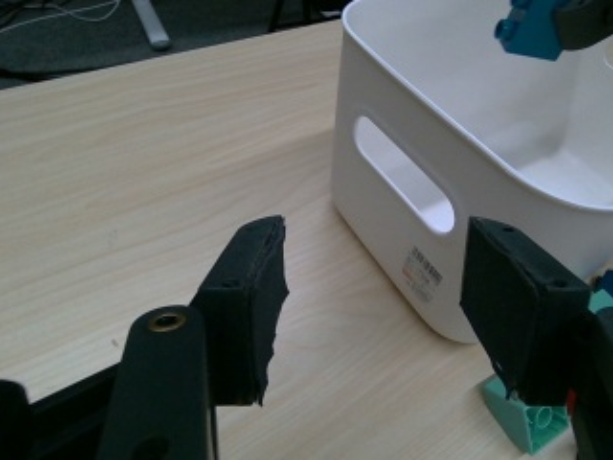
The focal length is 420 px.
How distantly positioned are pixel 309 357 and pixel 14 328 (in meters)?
0.18

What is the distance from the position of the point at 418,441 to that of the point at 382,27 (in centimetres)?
24.7

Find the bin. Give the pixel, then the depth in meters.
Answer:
(472, 106), 0.367 meters

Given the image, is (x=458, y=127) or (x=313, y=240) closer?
(x=458, y=127)

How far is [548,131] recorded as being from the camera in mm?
381

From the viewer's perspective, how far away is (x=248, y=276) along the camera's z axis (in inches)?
3.06

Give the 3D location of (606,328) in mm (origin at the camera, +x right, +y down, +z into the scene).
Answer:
(45, 15, 58)

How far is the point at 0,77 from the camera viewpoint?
4.795 ft

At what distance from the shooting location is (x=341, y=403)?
0.791 ft

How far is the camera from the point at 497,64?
34.0cm

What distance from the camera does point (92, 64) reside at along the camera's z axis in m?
1.55

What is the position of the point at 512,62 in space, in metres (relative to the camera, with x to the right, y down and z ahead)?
(0.179, -0.146, 0.346)

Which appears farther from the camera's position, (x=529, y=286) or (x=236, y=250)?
(x=236, y=250)

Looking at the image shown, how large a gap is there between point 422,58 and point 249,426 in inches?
10.52

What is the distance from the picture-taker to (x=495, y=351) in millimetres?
81

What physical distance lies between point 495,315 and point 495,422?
0.644 feet

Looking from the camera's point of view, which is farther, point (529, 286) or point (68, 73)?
point (68, 73)

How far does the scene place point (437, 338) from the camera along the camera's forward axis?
267mm
